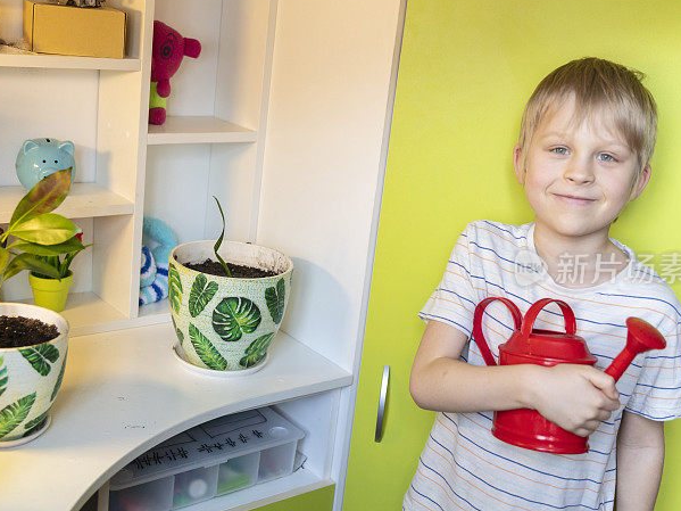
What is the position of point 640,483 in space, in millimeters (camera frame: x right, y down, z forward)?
(412, 313, 1162)

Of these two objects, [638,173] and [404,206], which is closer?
[638,173]

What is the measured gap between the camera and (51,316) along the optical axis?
1.21m

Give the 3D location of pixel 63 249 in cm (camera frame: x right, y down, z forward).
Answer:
(-38, -1, 115)

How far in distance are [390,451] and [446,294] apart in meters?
0.45

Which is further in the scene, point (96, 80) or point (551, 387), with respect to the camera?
point (96, 80)

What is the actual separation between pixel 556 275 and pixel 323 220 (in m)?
0.56

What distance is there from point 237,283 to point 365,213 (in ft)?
0.88

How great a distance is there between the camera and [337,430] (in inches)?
64.1

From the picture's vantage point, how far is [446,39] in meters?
1.34

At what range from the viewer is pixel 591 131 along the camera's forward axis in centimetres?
109

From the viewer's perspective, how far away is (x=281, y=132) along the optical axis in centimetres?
169

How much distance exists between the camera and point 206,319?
143cm

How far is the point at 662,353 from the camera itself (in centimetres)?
111

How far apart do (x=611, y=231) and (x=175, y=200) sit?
37.9 inches

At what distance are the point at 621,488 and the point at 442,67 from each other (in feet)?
2.26

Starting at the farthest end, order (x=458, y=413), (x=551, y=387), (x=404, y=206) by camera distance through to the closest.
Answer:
(x=404, y=206), (x=458, y=413), (x=551, y=387)

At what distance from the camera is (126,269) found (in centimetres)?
162

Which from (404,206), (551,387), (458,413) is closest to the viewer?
(551,387)

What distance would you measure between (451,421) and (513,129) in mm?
451

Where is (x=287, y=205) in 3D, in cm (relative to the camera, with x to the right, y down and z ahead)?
(-11, -10, 169)

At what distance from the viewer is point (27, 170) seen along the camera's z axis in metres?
1.49

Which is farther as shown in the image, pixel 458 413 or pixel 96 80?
pixel 96 80
